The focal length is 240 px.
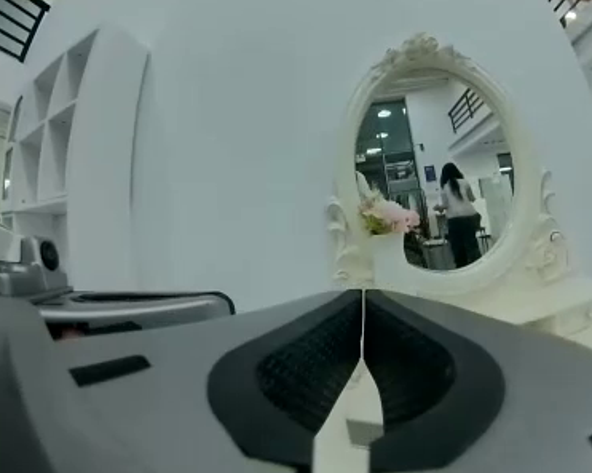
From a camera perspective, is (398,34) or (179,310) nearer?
(179,310)

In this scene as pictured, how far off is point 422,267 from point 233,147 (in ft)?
2.032

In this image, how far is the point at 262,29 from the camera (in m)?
0.645

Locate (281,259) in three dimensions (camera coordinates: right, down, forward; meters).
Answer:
(-0.039, 0.062, 0.676)

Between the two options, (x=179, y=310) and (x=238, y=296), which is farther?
(x=238, y=296)

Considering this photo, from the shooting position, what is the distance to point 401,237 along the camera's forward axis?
1.540 feet

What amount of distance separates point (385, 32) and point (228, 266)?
82.9cm

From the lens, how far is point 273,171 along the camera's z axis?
66.3 cm

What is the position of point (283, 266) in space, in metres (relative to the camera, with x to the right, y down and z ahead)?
(-0.035, 0.079, 0.676)

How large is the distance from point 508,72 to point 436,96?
0.242m

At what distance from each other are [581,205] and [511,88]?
1.353ft

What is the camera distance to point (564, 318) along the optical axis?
34.0 centimetres

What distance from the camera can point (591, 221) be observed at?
1.197 ft

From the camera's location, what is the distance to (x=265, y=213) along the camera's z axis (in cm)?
67.9

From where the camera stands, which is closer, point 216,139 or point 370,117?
point 370,117

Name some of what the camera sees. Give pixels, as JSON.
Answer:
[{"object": "mirror", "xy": [428, 182]}]

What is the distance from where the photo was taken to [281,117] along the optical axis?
2.108 feet

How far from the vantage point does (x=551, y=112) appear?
371 mm
